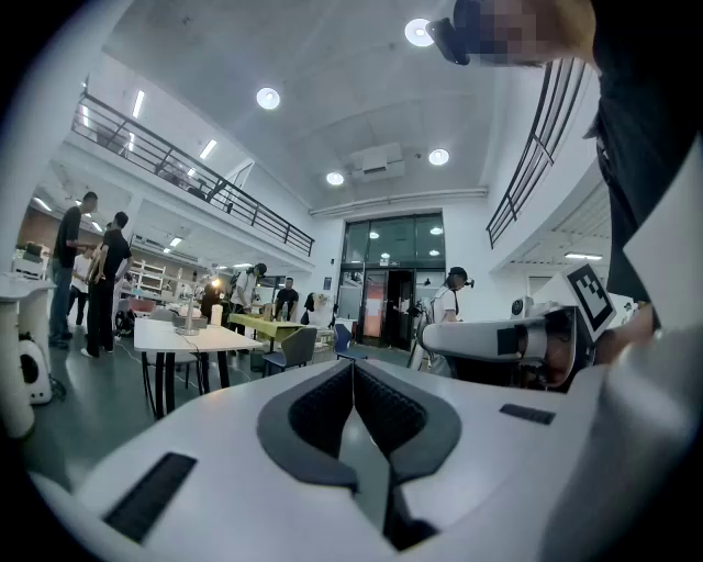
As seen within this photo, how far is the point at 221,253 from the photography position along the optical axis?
4.376m

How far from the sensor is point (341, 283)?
569.3cm

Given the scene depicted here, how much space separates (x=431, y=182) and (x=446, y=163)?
2.689 feet

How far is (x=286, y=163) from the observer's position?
14.654ft

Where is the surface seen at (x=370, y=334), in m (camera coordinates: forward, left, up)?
(4.927, -0.582, -1.655)

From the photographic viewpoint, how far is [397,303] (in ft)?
15.792

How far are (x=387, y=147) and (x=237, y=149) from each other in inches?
174.42

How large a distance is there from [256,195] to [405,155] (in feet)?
14.374

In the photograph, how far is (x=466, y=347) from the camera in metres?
0.108

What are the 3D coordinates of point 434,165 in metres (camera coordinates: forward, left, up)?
(4.049, -2.444, 3.409)

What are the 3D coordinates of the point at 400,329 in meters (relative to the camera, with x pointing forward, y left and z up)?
(4.605, -1.409, -1.440)

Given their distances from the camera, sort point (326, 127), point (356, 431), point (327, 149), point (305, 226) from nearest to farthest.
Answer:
1. point (356, 431)
2. point (326, 127)
3. point (327, 149)
4. point (305, 226)

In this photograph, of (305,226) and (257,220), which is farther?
(305,226)

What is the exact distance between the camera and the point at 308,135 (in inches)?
147.95

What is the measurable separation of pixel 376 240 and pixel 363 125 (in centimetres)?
348.4

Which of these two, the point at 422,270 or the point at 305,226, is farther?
the point at 305,226

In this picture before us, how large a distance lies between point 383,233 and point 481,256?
311.2cm

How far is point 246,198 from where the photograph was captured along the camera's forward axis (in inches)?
147.35

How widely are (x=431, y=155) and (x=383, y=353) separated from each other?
521.1cm

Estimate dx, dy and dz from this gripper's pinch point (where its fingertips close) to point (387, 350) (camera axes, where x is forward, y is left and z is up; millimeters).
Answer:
(4335, -996, -1945)

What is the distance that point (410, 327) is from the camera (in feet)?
14.750

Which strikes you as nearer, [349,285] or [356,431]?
[356,431]

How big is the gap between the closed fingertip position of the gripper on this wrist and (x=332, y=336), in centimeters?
461.3

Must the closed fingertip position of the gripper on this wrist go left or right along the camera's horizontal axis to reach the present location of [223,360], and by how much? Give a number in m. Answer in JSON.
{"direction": "left", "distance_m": 0.781}

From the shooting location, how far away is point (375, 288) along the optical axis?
5188 millimetres

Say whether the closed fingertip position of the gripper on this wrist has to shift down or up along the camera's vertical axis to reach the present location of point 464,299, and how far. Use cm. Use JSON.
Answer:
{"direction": "down", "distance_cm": 44.8}

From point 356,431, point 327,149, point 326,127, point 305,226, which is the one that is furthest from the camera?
point 305,226
